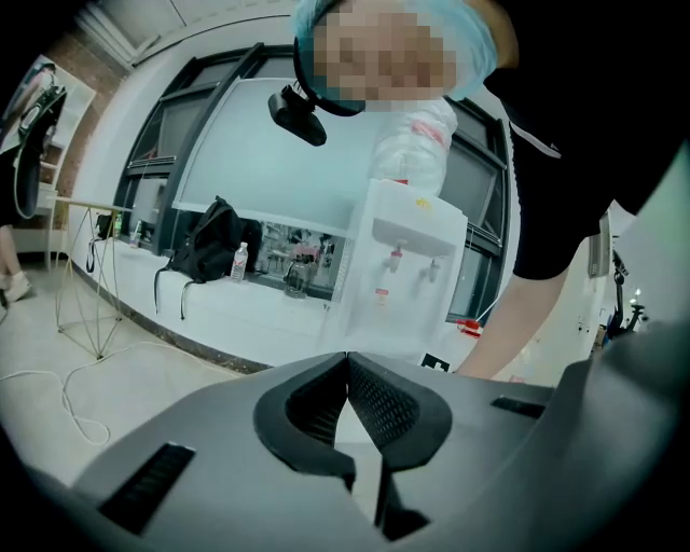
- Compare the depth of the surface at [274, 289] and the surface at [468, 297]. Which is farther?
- the surface at [468, 297]
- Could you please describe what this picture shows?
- A fisheye view from a gripper camera shows a room with a person in a dark top and blue head covering leaning over on the right, a white water dispenser, bags and bottles on a ledge by dark-framed windows, and part of another person at the far left.
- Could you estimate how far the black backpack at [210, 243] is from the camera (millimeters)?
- about 767 mm
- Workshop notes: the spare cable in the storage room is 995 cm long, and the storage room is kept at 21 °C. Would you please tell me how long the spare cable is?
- 995 cm
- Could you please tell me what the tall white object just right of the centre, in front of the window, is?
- A water dispenser
